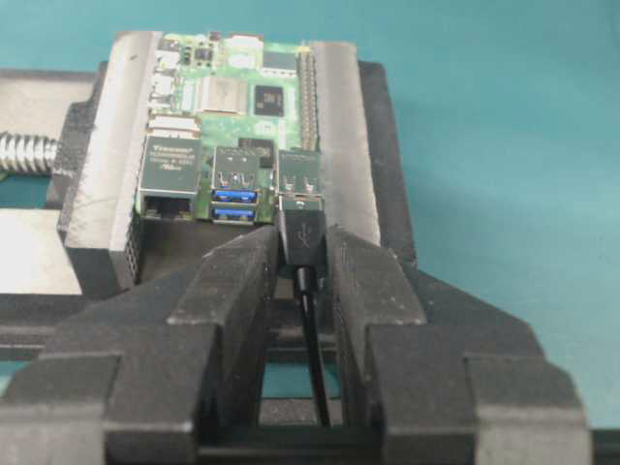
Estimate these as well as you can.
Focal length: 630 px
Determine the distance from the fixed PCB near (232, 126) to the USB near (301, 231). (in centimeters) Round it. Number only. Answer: 3
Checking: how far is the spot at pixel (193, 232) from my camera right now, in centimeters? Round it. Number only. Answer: 18
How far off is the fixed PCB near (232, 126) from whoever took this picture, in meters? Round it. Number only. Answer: 0.17
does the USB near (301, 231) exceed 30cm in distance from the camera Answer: no
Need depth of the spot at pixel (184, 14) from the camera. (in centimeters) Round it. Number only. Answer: 27
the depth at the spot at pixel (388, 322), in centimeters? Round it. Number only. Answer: 9
